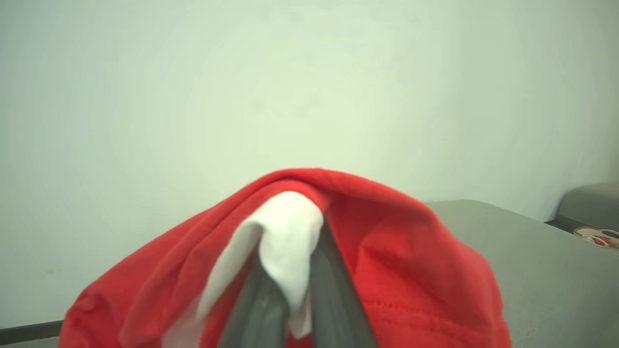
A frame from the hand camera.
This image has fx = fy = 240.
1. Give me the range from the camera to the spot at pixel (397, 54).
roughly 69.9 centimetres
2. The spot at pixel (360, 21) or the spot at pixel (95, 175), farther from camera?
the spot at pixel (360, 21)
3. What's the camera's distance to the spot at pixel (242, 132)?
roughly 61.3 centimetres
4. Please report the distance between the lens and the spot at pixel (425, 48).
roughly 72.3 centimetres
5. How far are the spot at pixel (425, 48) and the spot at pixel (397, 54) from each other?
roughly 10.9 centimetres
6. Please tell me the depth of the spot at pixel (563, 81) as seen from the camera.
roughly 102.5 centimetres
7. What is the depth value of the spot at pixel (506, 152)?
roughly 103.0 centimetres
